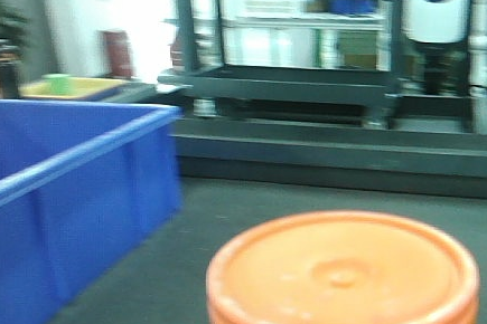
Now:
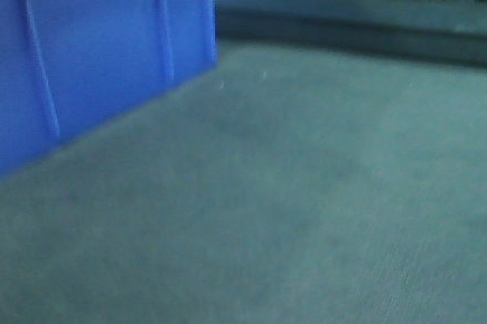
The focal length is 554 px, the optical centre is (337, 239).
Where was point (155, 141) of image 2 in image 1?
[139, 292]
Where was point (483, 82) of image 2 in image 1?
[395, 209]
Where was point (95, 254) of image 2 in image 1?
out of view
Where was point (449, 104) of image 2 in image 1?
hidden
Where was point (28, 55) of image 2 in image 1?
[44, 245]
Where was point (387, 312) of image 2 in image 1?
out of view
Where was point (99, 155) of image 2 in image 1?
[97, 311]
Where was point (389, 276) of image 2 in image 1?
out of view
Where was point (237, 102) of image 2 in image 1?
[201, 246]
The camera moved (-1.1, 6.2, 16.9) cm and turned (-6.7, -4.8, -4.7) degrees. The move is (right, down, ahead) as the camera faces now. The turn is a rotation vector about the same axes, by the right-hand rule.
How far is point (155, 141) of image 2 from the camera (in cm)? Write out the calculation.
In image 1: (139, 292)
Lens distortion: small
With the camera's turn undone = (139, 292) rotated by (6.7, 4.8, 4.7) degrees = (189, 213)
Shift in y = 213 − 141 = 72 px
Pixels from centre = 213 − 239 = -26 px
Depth = (focal length × move down − pixels from centre × move ahead) / shift = (554 × 6.2 − (-26) × 16.9) / 72 = (3434.8 − (-439.4)) / 72 = 3874.2 / 72 = 53.8 cm
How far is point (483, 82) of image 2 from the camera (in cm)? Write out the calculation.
In image 1: (395, 209)
Lens distortion: small
With the camera's turn undone = (395, 209) rotated by (6.7, 4.8, 4.7) degrees = (449, 149)
Shift in y = 149 − 82 = 67 px
Pixels from centre = 149 − 239 = -90 px
Depth = (focal length × move down − pixels from centre × move ahead) / shift = (554 × 6.2 − (-90) × 16.9) / 67 = (3434.8 − (-1521)) / 67 = 4955.8 / 67 = 74.0 cm
